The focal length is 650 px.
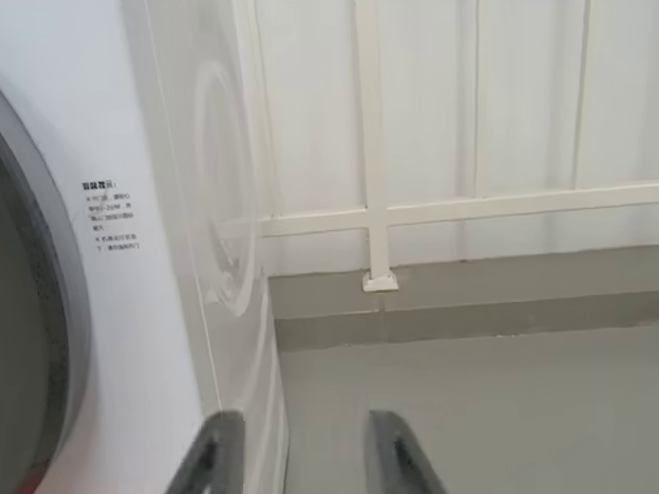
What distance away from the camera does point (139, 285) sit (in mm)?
427

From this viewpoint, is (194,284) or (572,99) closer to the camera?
(194,284)

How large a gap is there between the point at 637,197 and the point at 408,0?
598 mm

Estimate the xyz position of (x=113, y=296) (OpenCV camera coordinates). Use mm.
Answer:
(-148, 33, 429)

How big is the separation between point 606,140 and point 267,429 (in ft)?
3.369

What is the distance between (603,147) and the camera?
143.1 centimetres

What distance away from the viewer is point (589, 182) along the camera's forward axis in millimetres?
1447

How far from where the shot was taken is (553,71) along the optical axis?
1394mm

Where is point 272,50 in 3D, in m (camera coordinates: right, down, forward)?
(-0.121, -0.391, 1.401)

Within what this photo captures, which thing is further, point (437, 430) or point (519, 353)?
point (519, 353)

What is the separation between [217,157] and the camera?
2.034ft

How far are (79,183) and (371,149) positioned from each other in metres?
0.967

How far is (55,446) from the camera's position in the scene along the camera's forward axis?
0.420 metres

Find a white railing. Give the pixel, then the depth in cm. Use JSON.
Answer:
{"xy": [625, 194], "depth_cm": 136.6}

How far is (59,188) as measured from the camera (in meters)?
0.411

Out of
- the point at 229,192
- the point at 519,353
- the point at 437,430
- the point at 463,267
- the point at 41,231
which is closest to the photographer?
the point at 41,231

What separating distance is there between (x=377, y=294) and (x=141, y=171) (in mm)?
997

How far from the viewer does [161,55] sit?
45.2 cm
